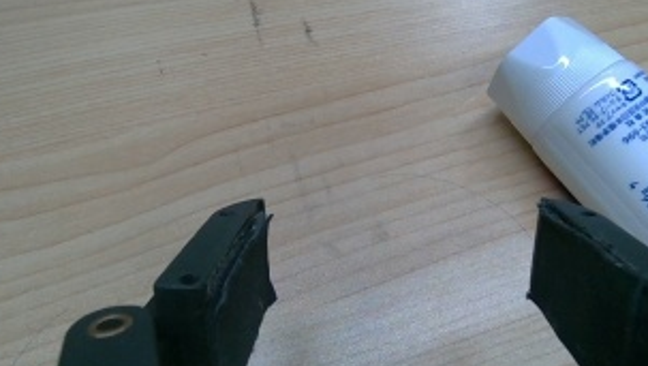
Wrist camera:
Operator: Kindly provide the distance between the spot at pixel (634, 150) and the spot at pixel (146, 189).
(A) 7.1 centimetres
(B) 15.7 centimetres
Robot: B
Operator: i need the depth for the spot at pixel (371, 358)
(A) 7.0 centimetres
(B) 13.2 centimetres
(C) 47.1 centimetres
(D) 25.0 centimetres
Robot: B
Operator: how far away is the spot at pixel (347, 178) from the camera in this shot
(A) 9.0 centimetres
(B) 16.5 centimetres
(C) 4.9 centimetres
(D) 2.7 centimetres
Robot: B
